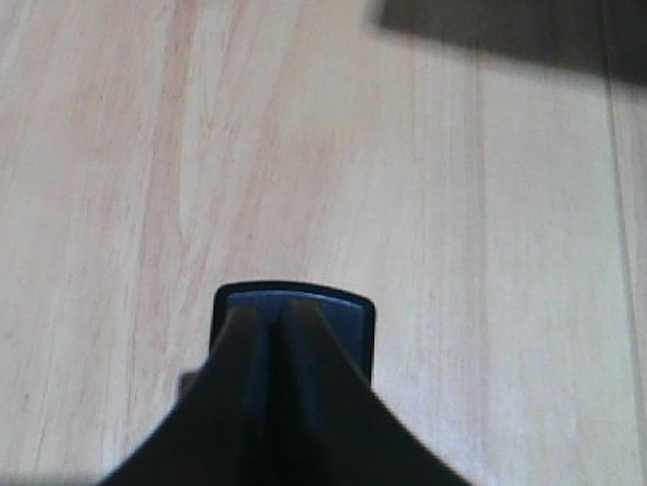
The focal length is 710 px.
camera-to-point at (x=45, y=125) distance: 241 millimeters
the point at (x=213, y=460)-the point at (x=132, y=408) closer to camera: the point at (x=213, y=460)
viewer distance to the point at (x=47, y=158): 237 millimeters
lens-to-point at (x=142, y=118) distance: 247 millimeters
range the point at (x=213, y=460) to the point at (x=132, y=408): 145 millimeters
the point at (x=508, y=184) distance from the point at (x=47, y=158): 159 millimeters
